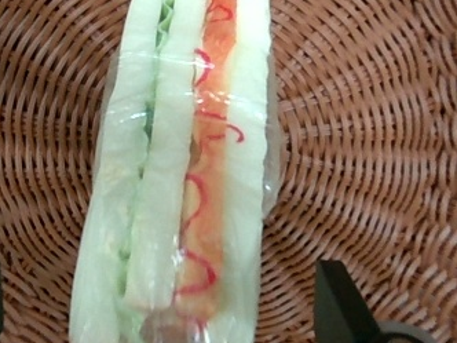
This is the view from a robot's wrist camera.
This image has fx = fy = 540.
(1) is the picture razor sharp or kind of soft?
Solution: kind of soft and low-res
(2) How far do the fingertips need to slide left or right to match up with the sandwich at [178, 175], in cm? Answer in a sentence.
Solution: The side-to-side move that centers the gripper on the sandwich at [178, 175] is 0.5cm to the right.
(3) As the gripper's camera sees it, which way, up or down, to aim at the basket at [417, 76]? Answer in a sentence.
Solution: To be aimed dead at the basket at [417, 76], I should move in my camera view up.
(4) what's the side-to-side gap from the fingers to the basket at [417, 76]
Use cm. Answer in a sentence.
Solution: The left-right offset of the basket at [417, 76] with respect to the end effector is 11.0cm to the right.
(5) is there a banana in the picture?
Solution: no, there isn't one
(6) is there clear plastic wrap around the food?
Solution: yes, it's wrapped in clear plastic
